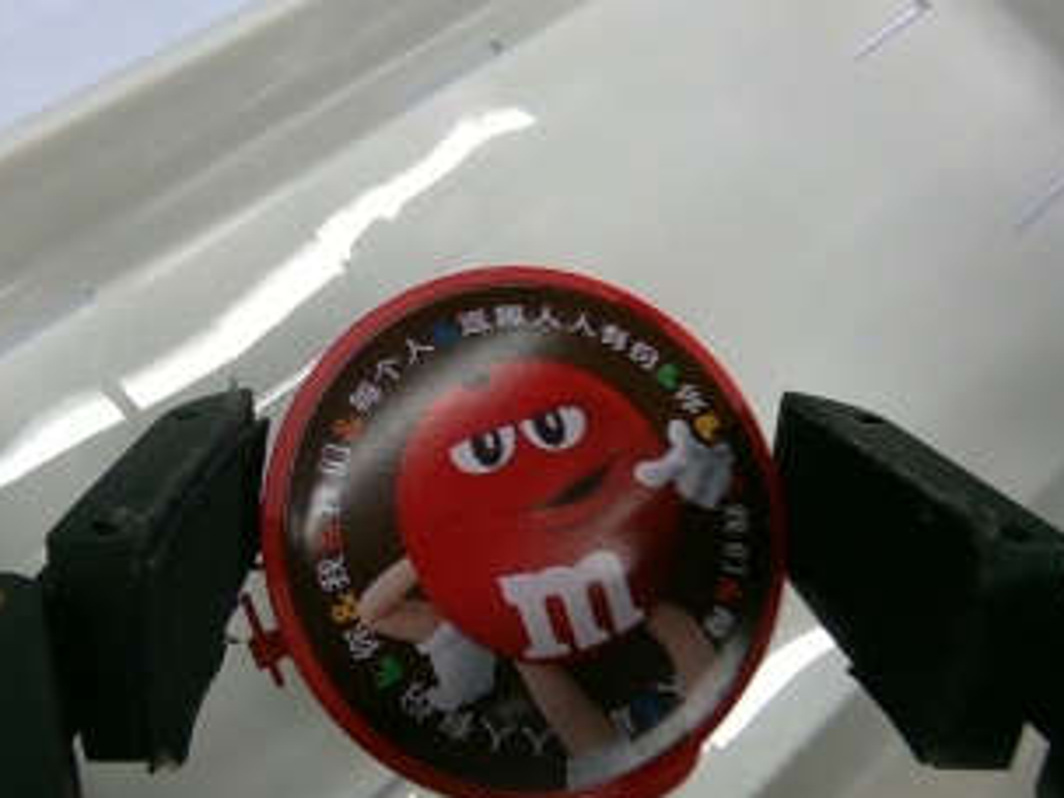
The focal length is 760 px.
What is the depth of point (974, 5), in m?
0.218
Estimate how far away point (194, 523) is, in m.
0.074
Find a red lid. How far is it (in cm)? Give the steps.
Pixel: (523, 512)
Endpoints: (268, 516), (777, 558)
Size in the image = √((777 − 268)² + (558 − 516)²) = 511 px
Actual size ≈ 5.5 cm
Depth = focal length × actual size ÷ size in the image = 760 × 5.5 ÷ 511 = 8.2 cm
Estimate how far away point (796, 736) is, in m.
0.165
